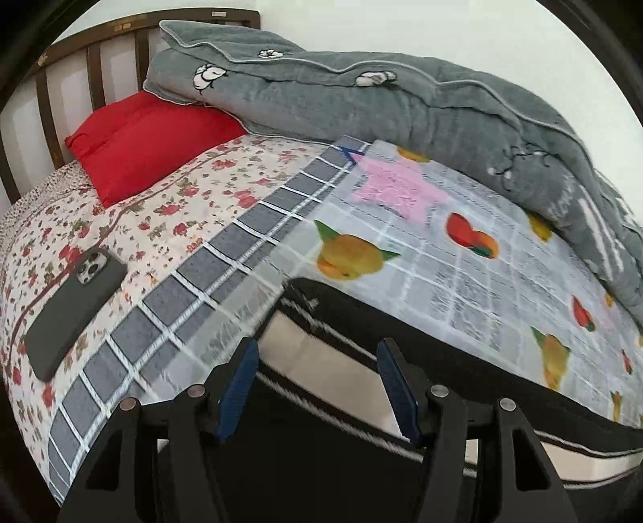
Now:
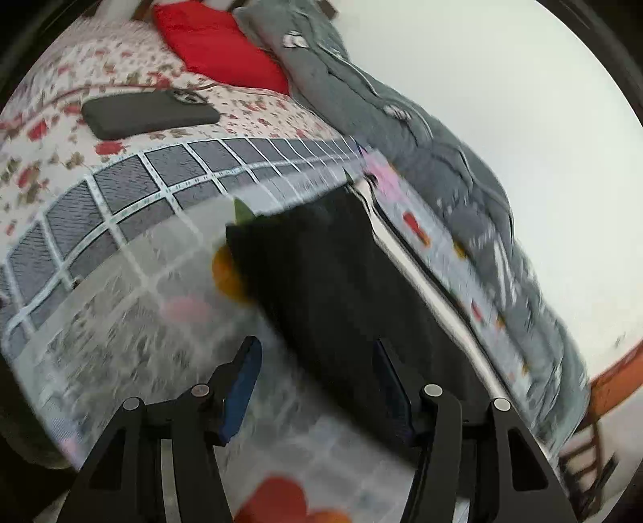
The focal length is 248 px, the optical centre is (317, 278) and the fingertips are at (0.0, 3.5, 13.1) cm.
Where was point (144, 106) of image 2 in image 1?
[56, 316]
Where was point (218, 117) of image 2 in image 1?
[125, 270]
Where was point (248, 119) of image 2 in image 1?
[156, 245]
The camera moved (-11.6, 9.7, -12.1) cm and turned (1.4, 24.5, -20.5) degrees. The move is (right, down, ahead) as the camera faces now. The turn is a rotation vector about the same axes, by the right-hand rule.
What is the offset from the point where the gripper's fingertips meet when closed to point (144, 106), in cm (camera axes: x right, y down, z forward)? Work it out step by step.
Same point in image 1: (56, 316)
Lens distortion: too large to triangulate
Depth by eye ≈ 13.6 cm
Right of the camera ≈ -15.2 cm
Down from the camera ≈ -15.1 cm
From the fingertips = (right, down, depth) - fingertips = (-15.2, -15.1, 13.6) - (0.0, 3.5, 13.1) = (-15.2, -18.6, 0.5) cm
Is that point where the fingertips would close? no
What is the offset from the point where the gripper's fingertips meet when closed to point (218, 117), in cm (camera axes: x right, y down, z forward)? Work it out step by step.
Same point in image 1: (125, 270)
Lens distortion: too large to triangulate
Depth by eye ≈ 20.6 cm
Right of the camera ≈ -10.5 cm
Down from the camera ≈ -17.0 cm
From the fingertips = (right, down, depth) - fingertips = (-10.5, -17.0, 20.6) - (0.0, 3.5, 13.1) = (-10.5, -20.5, 7.5) cm
Is that point where the fingertips would close? no
